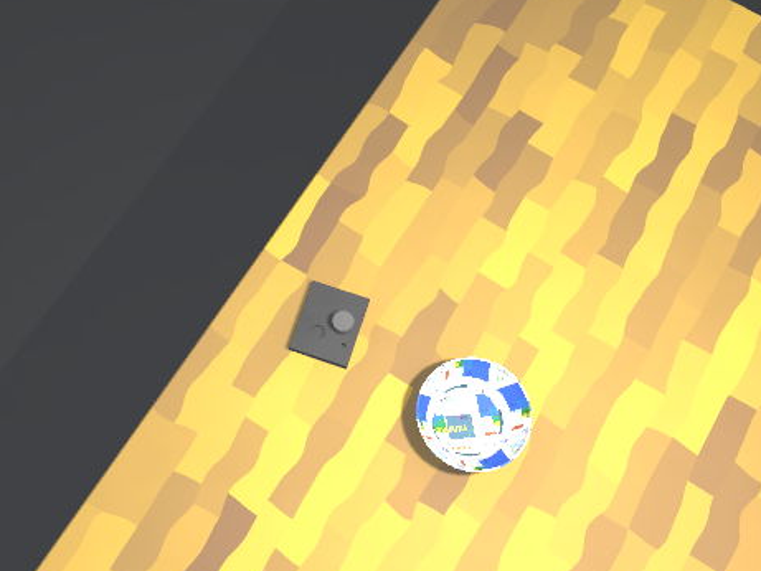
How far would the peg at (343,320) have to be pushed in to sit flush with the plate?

about 1.2 centimeters

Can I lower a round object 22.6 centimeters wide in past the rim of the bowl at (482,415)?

no

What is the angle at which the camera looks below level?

about 68 deg

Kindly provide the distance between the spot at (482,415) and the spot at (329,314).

about 17.9 centimeters

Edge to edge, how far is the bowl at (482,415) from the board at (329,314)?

about 7.7 centimeters

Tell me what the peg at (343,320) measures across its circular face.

about 2.1 centimeters

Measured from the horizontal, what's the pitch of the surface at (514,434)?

about 59 deg

